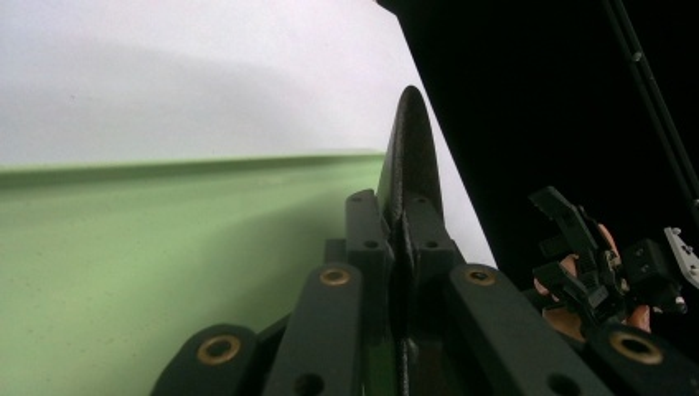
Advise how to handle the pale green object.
Grip it gently by its edge.
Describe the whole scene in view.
A black gripper with brass-coloured fasteners reaches over a white surface, with a smooth pale green object on the left. The background is mostly black. On the right, another dark mechanical device can be seen with what looks like part of a hand.
How far is the point near (124,248) located from the surface at (368,291)?
11.9 centimetres
Is the surface at (15,113) out past 33 centimetres from the camera? Reply YES or NO.
NO
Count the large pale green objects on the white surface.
There is one large pale green object.
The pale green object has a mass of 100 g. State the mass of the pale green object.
100 g.
Could you tell me how far apart the surface at (40,98) and the surface at (15,113) really are?
1.2 centimetres
When you look at this photo, can you tell me which of the two, the point near (124,248) or the surface at (368,291), is positioned farther away from the camera that took it?
The point near (124,248)
